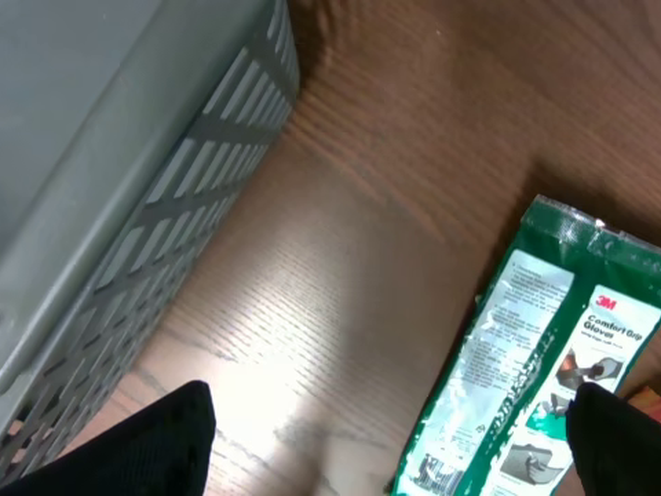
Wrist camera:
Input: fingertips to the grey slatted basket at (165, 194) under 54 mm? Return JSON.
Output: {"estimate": false}
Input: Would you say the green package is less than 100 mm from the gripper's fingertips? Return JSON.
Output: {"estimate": false}
